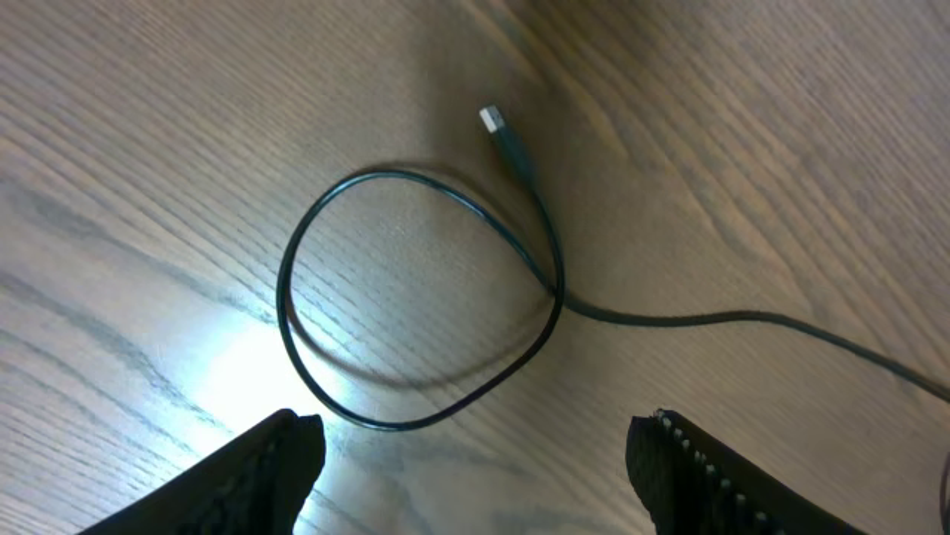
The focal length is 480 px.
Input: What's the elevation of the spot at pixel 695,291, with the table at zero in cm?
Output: Its height is 0.0cm.
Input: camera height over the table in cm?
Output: The camera is at 26.0cm.
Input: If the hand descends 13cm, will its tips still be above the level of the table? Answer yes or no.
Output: yes
